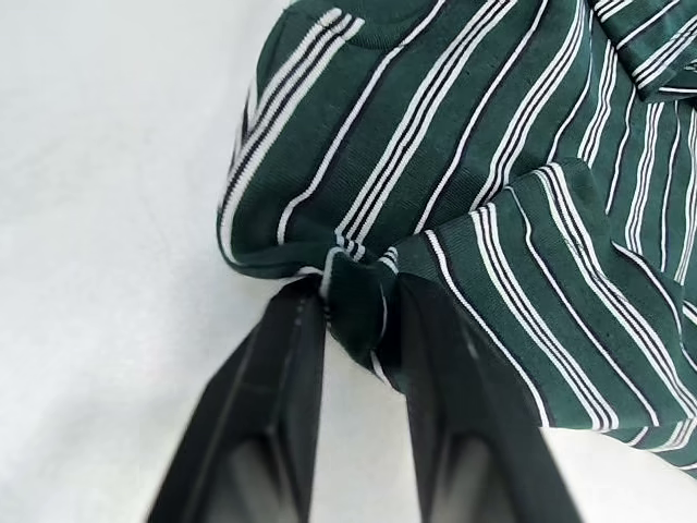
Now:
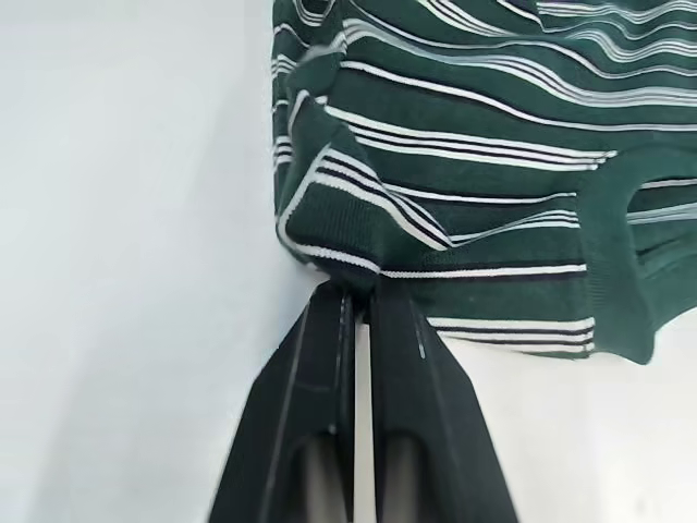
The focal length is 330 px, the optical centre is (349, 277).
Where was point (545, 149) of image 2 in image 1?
out of view
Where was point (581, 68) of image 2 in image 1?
out of view
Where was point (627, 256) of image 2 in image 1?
out of view
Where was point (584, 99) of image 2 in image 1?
out of view
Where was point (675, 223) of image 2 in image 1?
out of view
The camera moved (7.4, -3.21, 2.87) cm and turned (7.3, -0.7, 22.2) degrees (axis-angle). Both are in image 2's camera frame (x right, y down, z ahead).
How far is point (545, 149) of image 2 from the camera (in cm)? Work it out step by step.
In image 1: out of view, so can't triangulate
Depth ≈ 13.7 cm
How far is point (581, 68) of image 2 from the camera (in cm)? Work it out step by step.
In image 1: out of view, so can't triangulate
Depth ≈ 16.1 cm
